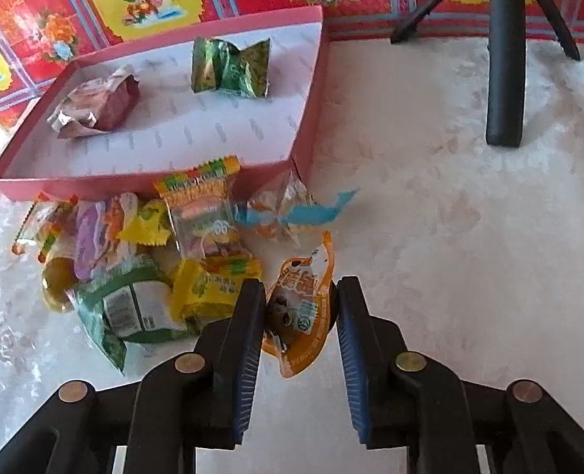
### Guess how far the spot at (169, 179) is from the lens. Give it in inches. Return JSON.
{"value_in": 8}

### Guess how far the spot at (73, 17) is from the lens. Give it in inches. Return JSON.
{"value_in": 12}

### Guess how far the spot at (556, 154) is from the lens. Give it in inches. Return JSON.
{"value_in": 7}

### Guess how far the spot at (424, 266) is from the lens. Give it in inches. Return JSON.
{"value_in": 7}

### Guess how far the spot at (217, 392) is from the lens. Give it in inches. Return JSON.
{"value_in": 3}

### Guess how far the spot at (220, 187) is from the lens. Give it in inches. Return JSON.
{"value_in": 7}

